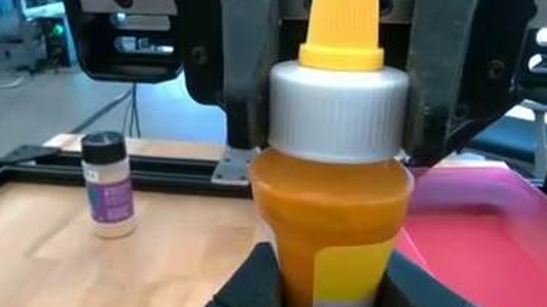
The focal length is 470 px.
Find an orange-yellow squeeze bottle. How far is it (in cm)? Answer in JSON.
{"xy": [330, 181], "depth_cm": 7.8}
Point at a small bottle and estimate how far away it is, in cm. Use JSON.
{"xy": [108, 174], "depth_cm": 48.0}
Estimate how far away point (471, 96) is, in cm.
13.0
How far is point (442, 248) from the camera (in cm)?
50.8
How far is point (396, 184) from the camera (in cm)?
8.0
